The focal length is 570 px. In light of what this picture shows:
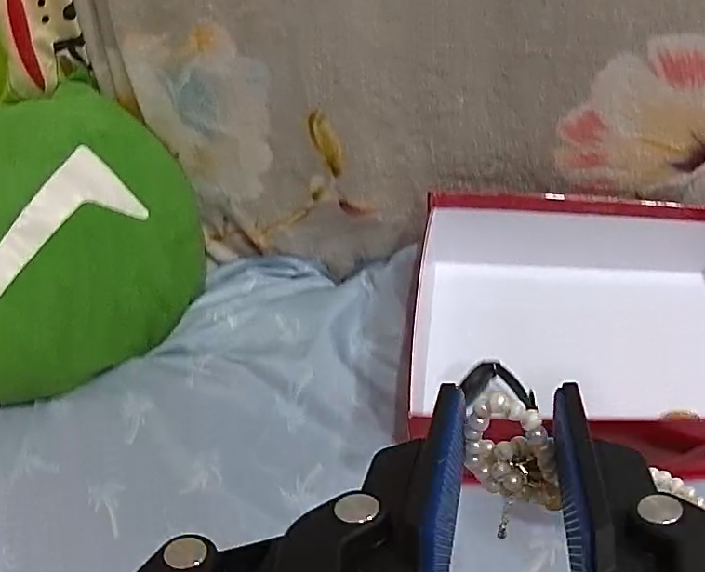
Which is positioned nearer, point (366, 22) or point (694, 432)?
point (694, 432)

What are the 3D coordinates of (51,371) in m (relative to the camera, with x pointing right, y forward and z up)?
(-0.296, 0.494, -0.083)

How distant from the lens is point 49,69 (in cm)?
53.5

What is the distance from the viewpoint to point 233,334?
0.550 metres

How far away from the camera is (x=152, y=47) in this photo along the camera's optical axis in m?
0.506

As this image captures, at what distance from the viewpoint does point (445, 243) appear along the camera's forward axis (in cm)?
56.1

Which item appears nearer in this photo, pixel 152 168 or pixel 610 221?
pixel 610 221

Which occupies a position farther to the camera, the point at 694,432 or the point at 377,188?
the point at 377,188

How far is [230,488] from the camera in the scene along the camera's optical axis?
0.419 metres

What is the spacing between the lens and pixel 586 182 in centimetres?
50.7

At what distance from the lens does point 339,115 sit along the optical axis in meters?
0.506

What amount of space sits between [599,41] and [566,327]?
26.3 centimetres

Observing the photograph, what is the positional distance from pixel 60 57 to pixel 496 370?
54.6 centimetres

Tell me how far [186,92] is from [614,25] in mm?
400

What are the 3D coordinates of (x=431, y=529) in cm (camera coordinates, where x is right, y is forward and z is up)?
(0.9, 7.5, -3.4)

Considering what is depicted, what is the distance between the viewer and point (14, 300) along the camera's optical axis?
0.466 m

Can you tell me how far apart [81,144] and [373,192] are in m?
0.308

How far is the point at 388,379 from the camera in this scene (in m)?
0.492

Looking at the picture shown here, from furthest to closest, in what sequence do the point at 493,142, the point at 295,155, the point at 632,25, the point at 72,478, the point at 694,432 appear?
the point at 295,155 → the point at 493,142 → the point at 72,478 → the point at 632,25 → the point at 694,432

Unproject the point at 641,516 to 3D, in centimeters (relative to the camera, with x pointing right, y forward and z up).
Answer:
(3.8, 6.7, -3.3)

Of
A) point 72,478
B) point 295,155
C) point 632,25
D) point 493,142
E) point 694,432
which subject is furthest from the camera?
point 295,155

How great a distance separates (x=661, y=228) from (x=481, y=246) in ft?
0.600

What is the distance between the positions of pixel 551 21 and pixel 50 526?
0.570m
